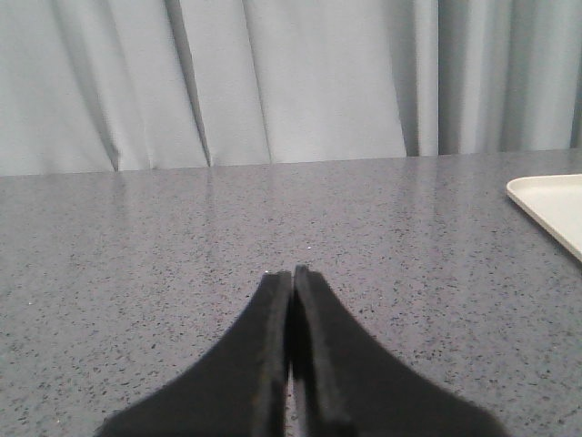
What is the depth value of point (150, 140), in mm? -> 626 mm
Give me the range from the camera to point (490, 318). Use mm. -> 263 mm
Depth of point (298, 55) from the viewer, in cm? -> 58.5 cm
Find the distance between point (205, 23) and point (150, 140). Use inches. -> 6.9 in
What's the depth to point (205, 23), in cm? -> 56.5 cm
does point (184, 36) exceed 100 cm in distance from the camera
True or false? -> false
